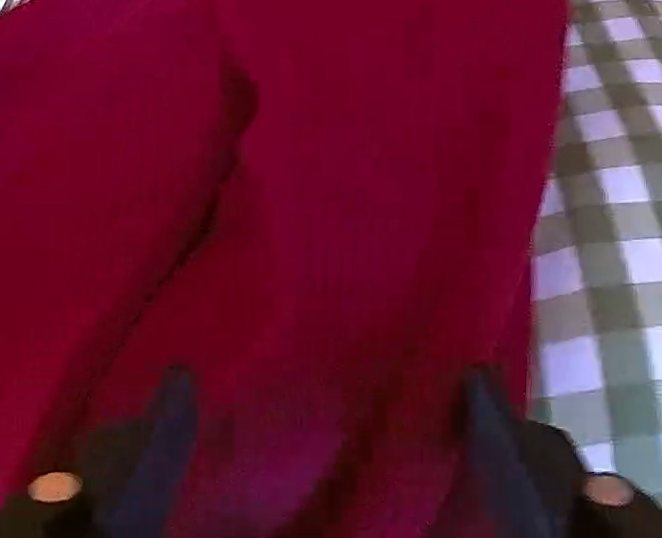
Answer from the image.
**Find the real distance, not the image one, between the point at (289, 312) and the point at (505, 256). [inches]**
2.4 inches.

**From the camera, how far is the point at (353, 104), in inches?**
7.3 inches.

**how far away is the point at (641, 96) from the camera in this shot
[inches]**
8.0 inches.

